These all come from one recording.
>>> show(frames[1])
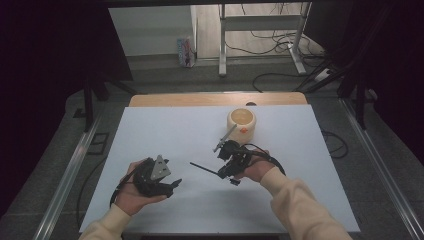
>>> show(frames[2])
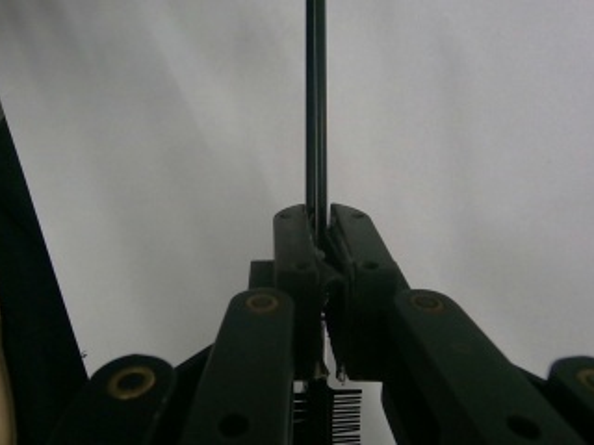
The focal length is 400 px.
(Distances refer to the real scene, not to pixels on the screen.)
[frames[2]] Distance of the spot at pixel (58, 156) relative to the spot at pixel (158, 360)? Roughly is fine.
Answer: about 8 inches
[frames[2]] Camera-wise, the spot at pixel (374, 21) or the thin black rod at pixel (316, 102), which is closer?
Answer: the thin black rod at pixel (316, 102)
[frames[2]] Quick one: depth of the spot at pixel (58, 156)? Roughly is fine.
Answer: about 9 inches
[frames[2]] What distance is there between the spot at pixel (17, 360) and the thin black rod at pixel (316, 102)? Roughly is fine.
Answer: about 9 inches
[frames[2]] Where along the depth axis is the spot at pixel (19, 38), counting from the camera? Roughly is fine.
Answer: about 9 inches
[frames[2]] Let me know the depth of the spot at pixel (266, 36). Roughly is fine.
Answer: about 8 inches
